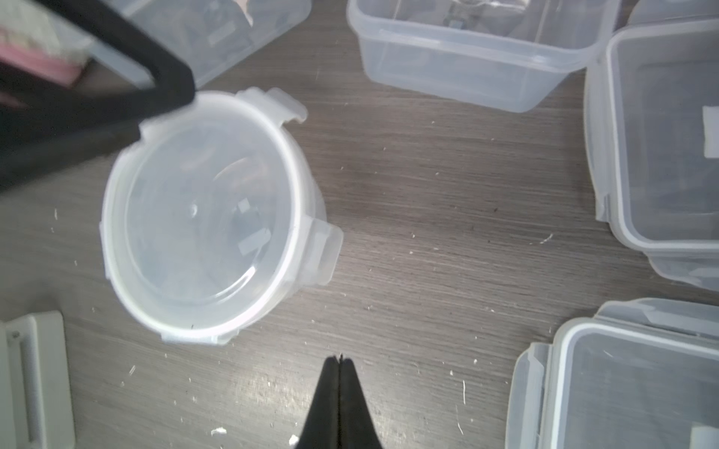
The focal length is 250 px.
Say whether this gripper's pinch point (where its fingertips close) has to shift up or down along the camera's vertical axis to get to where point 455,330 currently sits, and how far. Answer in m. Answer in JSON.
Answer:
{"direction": "down", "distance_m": 0.031}

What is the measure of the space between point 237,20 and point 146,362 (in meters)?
0.34

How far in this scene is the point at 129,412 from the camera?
0.26 meters

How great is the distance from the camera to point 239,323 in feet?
0.46

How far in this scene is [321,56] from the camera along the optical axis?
26.7cm

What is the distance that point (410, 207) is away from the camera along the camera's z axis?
230 millimetres

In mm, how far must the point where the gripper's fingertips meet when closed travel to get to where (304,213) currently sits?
78

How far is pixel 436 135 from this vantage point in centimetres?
23.3

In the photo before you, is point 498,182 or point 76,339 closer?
point 498,182

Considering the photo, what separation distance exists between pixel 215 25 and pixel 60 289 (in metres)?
0.34

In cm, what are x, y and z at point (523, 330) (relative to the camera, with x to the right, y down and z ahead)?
(14.0, 7.8, 20.1)

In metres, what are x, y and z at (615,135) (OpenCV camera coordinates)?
(0.218, -0.069, 0.205)

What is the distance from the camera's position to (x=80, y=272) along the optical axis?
29.7cm

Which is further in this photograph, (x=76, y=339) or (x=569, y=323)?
(x=76, y=339)

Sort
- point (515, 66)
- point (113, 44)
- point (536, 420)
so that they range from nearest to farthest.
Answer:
point (113, 44), point (515, 66), point (536, 420)

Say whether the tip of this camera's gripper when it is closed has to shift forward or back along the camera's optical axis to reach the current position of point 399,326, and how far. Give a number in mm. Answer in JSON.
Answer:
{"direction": "forward", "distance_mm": 125}

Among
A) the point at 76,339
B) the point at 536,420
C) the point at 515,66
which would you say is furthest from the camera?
the point at 76,339

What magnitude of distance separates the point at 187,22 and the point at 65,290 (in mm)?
317

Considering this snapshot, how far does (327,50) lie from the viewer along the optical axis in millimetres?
266

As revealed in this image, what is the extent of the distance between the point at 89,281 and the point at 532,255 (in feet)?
1.52

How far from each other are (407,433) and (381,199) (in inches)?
7.37

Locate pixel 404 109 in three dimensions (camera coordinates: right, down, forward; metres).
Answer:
(0.053, -0.105, 0.243)

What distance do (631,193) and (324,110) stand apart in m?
0.27

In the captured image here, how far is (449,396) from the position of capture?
0.21 m

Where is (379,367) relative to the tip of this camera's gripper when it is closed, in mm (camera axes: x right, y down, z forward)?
(26, 64, 124)

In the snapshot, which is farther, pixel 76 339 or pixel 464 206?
pixel 76 339

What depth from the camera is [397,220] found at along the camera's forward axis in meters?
0.23
